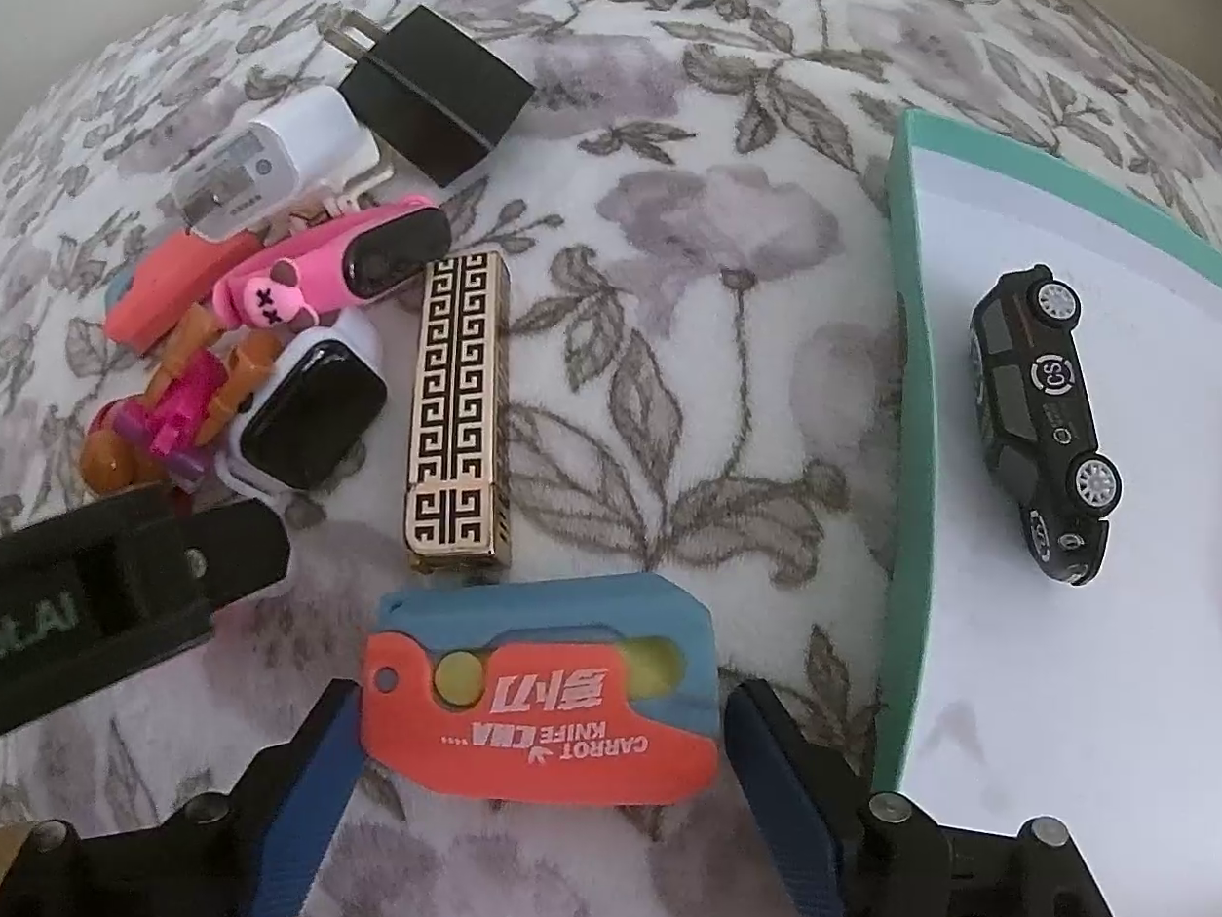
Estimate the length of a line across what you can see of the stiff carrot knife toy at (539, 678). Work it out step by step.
Physical span ≈ 4.0 cm
Endpoints: (537, 583), (542, 802)
Span in pixels = sqrt((542 - 537)^2 + (802 - 583)^2) = 219 px
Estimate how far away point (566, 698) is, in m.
0.10
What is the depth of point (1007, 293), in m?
0.10
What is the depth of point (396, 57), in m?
0.13
